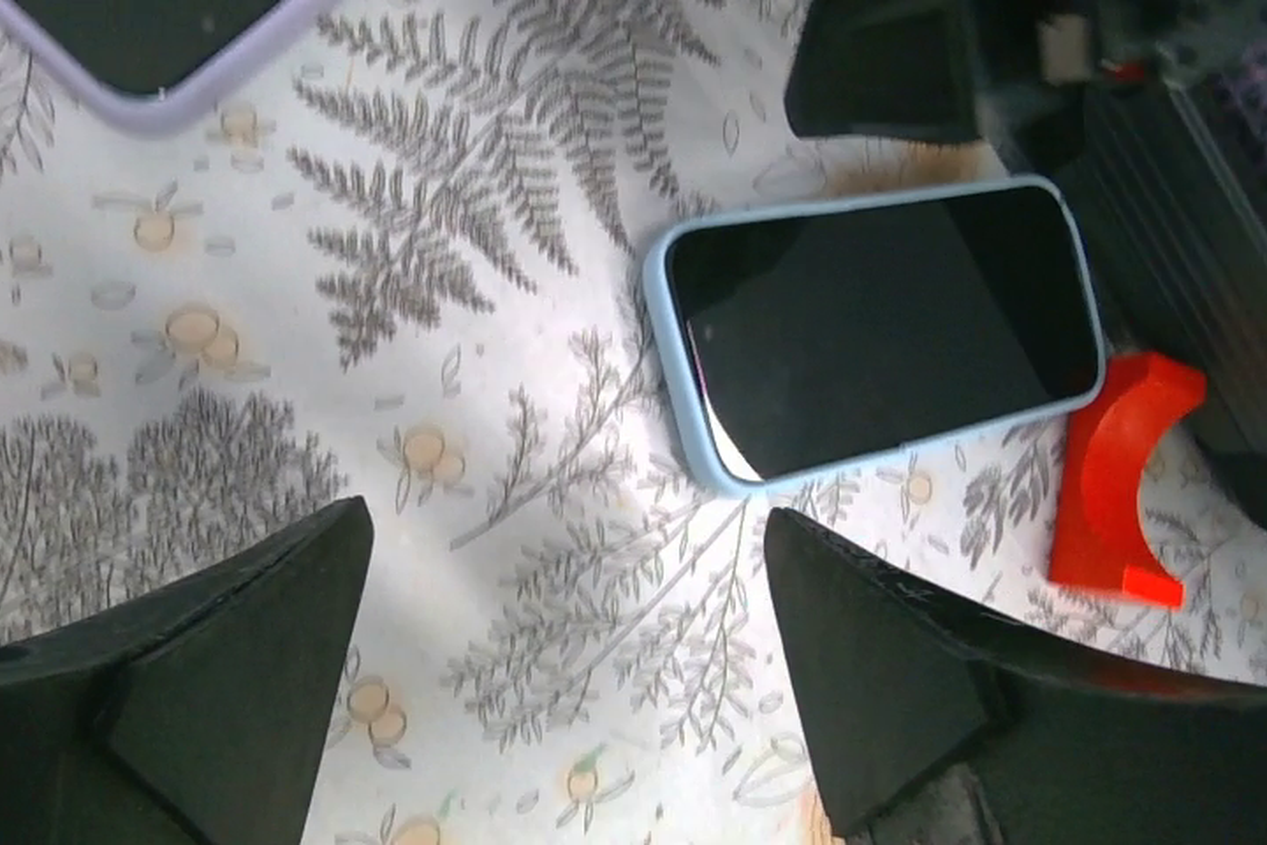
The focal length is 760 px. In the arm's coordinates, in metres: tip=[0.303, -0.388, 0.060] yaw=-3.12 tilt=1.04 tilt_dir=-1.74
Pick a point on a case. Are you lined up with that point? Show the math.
Case: at (694, 426)
Spot straight below the gripper: (506, 528)
Offset right in the picture ≈ 0.049 m
Offset up in the picture ≈ 0.027 m
Picture right, in the arm's axes = (cos(yaw), sin(yaw)) = (cos(-3.12), sin(-3.12)) = (-1.000, -0.022)
Picture up, in the arm's axes = (-sin(yaw), cos(yaw)) = (0.022, -1.000)
Move = offset right · picture right + offset up · picture up = 0.049 · (-1.000, -0.022) + 0.027 · (0.022, -1.000) = (-0.048, -0.028) m
Target = tip + move = (0.303, -0.388) + (-0.048, -0.028) = (0.255, -0.416) m
Length of the move = √((-0.048)² + (-0.028)²) = 0.056 m
Lined up (within 0.02 m)? 0.056 ≥ 0.02, so no
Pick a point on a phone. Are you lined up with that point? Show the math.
Phone: at (875, 324)
Spot straight below the gripper: (506, 528)
Offset right in the picture ≈ 0.104 m
Offset up in the picture ≈ 0.058 m
Picture right, in the arm's axes = (cos(yaw), sin(yaw)) = (cos(-3.12), sin(-3.12)) = (-1.000, -0.022)
Picture up, in the arm's axes = (-sin(yaw), cos(yaw)) = (0.022, -1.000)
Move = offset right · picture right + offset up · picture up = 0.104 · (-1.000, -0.022) + 0.058 · (0.022, -1.000) = (-0.103, -0.060) m
Target = tip + move = (0.303, -0.388) + (-0.103, -0.060) = (0.200, -0.448) m
Length of the move = √((-0.103)² + (-0.060)²) = 0.119 m
Lined up (within 0.02 m)? 0.119 ≥ 0.02, so no
